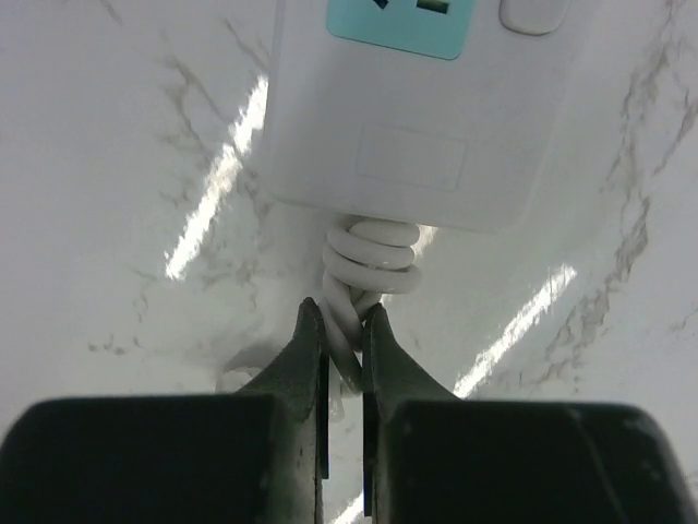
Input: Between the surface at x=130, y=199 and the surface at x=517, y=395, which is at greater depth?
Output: The surface at x=517, y=395
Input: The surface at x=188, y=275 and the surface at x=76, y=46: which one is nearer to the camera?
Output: The surface at x=76, y=46
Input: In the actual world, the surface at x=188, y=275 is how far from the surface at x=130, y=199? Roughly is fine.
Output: 3 centimeters
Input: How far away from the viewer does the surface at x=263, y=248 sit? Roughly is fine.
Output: 16 centimeters
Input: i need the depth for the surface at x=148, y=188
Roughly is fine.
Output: 14 centimeters
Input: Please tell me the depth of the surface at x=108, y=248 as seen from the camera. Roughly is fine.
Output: 15 centimeters
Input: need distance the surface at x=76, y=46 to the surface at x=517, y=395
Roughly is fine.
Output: 21 centimeters
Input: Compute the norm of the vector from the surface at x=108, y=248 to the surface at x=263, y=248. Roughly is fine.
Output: 5 centimeters
